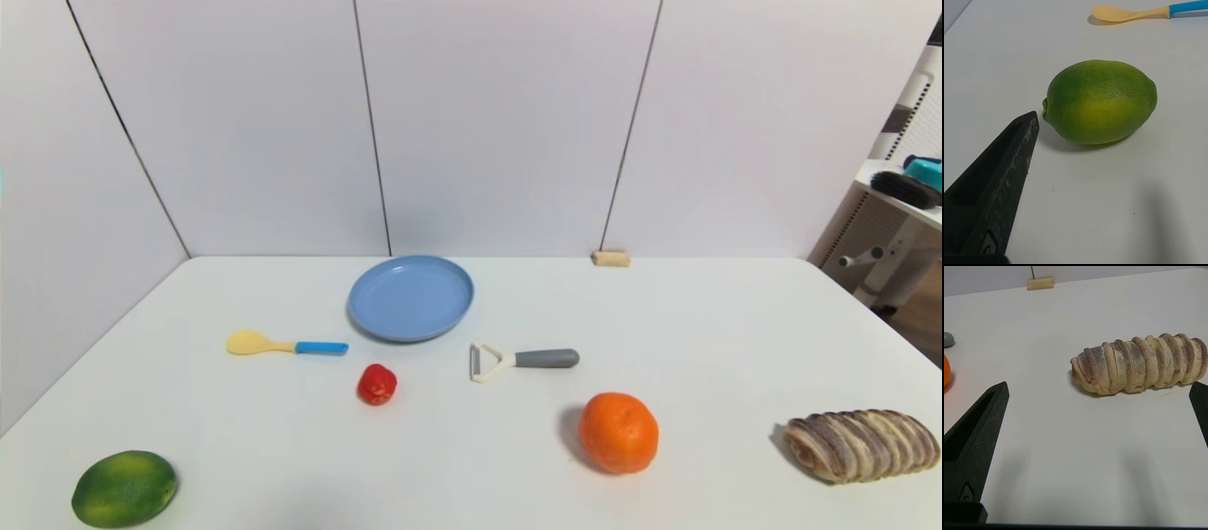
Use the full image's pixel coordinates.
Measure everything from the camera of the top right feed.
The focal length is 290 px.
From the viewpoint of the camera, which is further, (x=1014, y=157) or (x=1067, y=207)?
(x=1067, y=207)

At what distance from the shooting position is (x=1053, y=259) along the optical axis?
17.8cm

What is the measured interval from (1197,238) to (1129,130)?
8.5cm

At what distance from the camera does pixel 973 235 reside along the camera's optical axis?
0.07 m

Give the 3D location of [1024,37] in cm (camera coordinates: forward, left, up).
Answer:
(38.6, 6.5, 12.4)

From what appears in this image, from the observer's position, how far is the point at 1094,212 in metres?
0.19

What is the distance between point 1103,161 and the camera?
22.1 cm

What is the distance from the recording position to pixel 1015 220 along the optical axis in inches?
7.94

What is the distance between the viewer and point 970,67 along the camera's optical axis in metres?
0.35

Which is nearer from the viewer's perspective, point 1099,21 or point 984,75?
point 984,75

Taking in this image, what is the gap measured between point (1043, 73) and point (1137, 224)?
19.9cm

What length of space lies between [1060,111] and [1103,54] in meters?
0.15

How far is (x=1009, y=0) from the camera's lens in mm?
486

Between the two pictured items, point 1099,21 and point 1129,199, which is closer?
point 1129,199

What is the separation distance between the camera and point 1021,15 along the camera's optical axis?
435 millimetres

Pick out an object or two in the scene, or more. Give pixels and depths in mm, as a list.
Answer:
- yellow spoon (1155, 11): 358 mm
- green fruit (1101, 101): 189 mm

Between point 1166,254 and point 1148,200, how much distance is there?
0.121 ft

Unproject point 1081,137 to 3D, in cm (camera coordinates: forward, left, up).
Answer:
(20.6, -0.5, -0.4)
